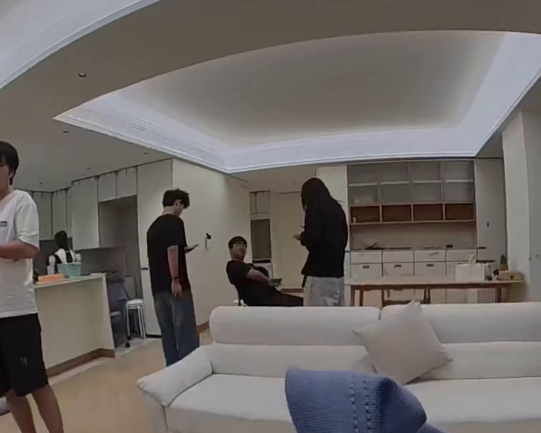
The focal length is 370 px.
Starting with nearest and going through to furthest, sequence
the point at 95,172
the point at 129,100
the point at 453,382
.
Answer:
the point at 453,382
the point at 129,100
the point at 95,172

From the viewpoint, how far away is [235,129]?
4.94 m

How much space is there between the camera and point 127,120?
153.58 inches

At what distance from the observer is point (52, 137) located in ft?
11.16

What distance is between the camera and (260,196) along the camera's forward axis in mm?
6961

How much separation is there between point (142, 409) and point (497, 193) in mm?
5194

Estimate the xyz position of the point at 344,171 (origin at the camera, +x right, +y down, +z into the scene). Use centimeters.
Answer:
(111.2, -70.6, 566.4)

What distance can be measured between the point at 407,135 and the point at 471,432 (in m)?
4.47

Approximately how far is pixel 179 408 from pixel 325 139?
4493mm

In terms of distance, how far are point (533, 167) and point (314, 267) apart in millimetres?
2259

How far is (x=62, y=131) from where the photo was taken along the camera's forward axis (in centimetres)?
330.0

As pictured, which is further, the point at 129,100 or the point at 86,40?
the point at 129,100

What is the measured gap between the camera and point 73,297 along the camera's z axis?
3.80 meters

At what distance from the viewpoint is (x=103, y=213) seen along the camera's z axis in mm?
5531

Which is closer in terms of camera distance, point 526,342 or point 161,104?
point 526,342

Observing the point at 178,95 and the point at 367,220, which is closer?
the point at 178,95

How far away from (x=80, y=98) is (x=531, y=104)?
3.76 m

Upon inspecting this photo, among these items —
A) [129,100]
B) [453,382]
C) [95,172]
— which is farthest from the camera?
[95,172]

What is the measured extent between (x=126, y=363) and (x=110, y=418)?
148.1cm

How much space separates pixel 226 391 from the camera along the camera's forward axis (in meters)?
2.02

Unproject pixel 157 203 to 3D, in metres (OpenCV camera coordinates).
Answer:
(-1.542, -0.216, 5.004)

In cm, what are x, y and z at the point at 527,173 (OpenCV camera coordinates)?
(231.0, -49.5, 286.1)

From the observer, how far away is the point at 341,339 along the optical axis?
211.7 centimetres
